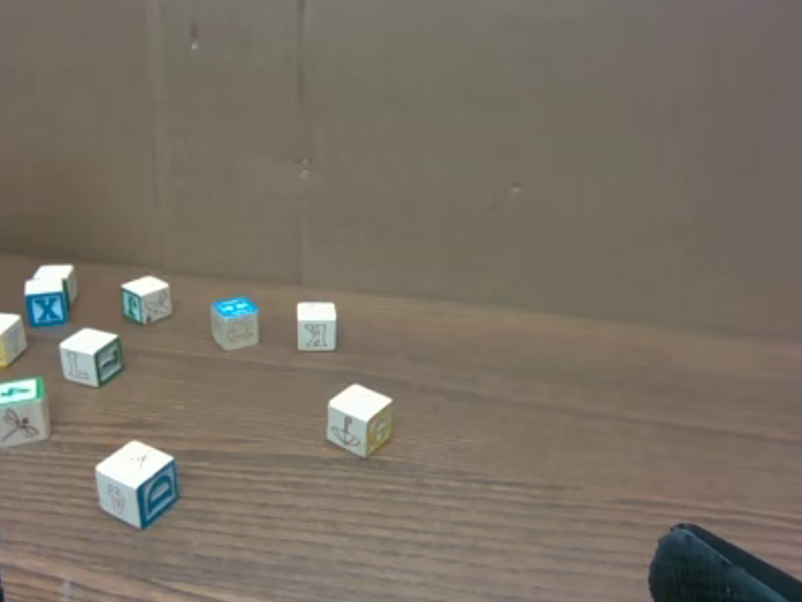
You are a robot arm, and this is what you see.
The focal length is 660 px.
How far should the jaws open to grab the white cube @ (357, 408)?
Around 4.3 cm across.
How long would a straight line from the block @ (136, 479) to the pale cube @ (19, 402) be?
Close to 11.3 cm.
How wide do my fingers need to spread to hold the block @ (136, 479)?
Looks like 4.5 cm.
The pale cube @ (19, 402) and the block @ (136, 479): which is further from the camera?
It would be the pale cube.
